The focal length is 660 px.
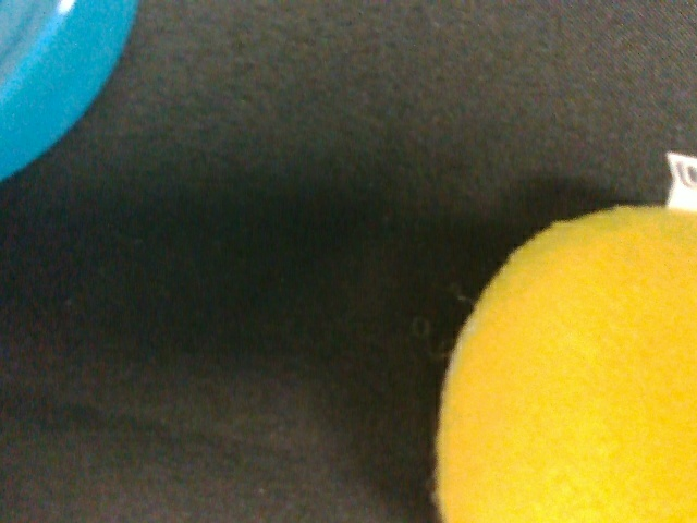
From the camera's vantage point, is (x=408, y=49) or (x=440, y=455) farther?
(x=408, y=49)

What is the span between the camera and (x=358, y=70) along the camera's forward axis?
0.13 metres

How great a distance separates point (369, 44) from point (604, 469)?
9.0 centimetres

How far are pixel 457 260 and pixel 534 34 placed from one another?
4.6 cm

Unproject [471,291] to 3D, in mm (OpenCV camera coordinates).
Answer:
(24, 6, 130)

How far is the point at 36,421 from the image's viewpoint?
13.1 cm

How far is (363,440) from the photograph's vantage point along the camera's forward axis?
130mm

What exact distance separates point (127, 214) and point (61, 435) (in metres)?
0.04

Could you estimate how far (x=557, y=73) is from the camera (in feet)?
0.42

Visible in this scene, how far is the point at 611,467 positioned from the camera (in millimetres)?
72

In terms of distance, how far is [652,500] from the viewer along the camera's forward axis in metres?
0.07

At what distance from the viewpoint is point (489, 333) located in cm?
9.1

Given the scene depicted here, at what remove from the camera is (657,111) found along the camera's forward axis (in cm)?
12.9

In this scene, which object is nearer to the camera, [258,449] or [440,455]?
[440,455]

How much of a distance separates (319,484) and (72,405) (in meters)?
0.05

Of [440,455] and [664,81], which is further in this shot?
[664,81]

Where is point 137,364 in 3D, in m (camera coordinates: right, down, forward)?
(-0.042, 0.020, 0.130)

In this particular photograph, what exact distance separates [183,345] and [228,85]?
0.170 feet

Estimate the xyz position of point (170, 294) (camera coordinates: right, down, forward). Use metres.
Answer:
(-0.035, 0.006, 0.130)

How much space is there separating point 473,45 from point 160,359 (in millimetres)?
86

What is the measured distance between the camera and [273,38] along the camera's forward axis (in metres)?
0.13
